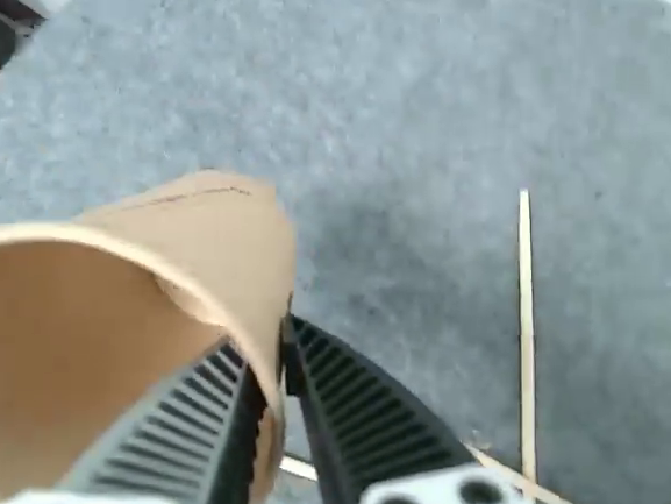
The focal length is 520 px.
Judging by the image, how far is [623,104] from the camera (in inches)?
12.00

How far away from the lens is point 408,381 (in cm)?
26.5

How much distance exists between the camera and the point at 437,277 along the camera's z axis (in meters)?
0.278

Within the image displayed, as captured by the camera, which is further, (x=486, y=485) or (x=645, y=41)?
(x=645, y=41)

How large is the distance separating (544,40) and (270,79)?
0.163 m

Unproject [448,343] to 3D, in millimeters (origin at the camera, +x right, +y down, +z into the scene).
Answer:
(58, 47, 269)

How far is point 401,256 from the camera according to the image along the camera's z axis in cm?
28.1

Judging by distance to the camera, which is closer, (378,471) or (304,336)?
(378,471)

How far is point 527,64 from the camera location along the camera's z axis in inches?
12.24

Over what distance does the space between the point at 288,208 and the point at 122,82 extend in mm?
133

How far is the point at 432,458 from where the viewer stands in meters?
0.086

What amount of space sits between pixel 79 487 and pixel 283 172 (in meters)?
0.229

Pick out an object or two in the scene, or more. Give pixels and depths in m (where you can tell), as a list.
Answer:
- chopstick (525,329): 0.272 m
- paper cup (98,320)
- grey worktop (426,133): 0.300 m

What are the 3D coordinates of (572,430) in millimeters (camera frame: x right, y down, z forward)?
(117, 88, 260)

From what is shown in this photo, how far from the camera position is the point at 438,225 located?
28.5cm

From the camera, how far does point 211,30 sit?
318mm

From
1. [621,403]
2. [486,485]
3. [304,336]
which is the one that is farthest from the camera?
[621,403]

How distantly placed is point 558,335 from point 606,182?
0.299 ft
